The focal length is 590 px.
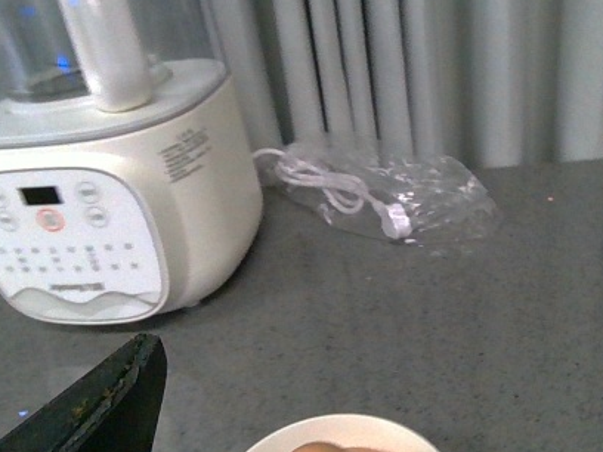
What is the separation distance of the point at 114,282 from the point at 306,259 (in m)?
0.173

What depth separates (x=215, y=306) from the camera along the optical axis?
1.637 ft

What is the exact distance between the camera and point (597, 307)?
41.4 centimetres

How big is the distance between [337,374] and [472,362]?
0.298 ft

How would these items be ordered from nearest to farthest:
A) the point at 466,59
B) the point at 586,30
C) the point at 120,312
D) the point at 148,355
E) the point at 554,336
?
the point at 148,355 < the point at 554,336 < the point at 120,312 < the point at 586,30 < the point at 466,59

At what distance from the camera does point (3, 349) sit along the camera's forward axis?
497mm

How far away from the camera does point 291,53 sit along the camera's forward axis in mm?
611

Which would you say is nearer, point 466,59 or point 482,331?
point 482,331

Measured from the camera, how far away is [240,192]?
19.92 inches

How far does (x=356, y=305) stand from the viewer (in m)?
0.468

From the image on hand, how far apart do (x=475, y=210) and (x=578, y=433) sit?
0.798 ft

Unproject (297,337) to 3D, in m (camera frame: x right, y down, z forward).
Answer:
(-0.002, 0.084, 0.445)

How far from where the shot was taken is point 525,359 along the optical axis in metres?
0.382

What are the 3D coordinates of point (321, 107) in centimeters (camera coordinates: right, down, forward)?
(2.2, -13.0, 64.3)

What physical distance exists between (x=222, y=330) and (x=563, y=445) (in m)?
0.259

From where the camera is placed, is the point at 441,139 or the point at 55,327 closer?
the point at 55,327

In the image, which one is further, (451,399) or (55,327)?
(55,327)

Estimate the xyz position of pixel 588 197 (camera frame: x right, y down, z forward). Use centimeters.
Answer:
(28.2, -2.8, 55.7)

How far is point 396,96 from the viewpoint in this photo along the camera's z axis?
61.9cm

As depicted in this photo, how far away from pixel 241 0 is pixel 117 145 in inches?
10.09

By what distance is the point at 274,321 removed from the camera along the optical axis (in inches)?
18.37

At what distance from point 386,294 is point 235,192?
150 mm

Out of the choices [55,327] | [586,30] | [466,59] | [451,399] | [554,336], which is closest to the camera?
[451,399]
